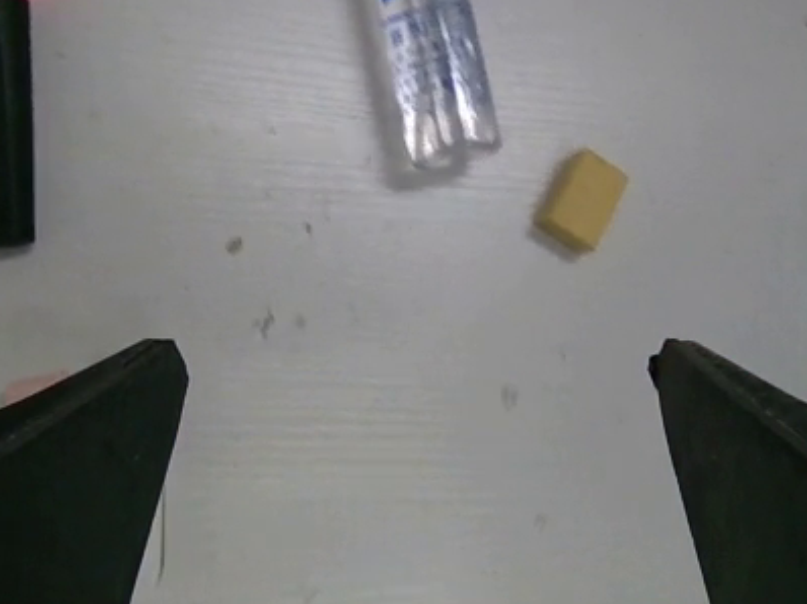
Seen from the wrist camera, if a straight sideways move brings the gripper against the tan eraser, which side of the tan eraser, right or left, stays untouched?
Right
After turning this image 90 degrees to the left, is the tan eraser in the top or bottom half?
Top
